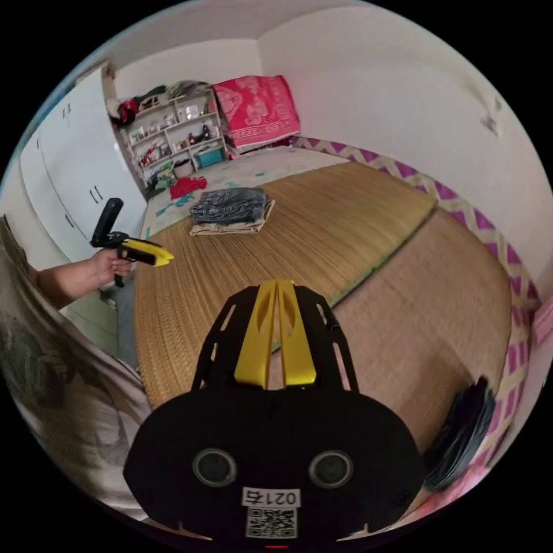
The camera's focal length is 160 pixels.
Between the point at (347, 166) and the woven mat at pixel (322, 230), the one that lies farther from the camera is the point at (347, 166).
